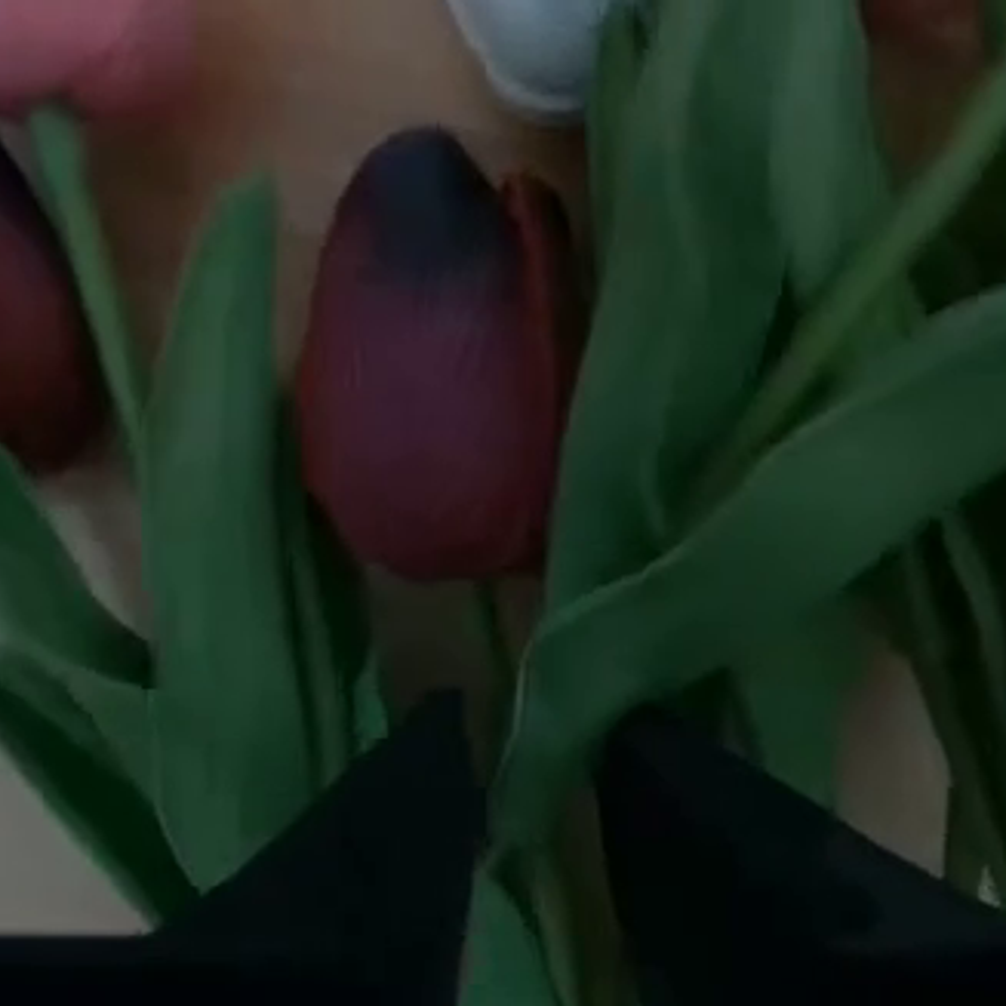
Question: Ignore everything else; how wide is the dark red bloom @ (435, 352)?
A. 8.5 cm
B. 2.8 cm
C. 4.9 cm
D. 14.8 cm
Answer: B

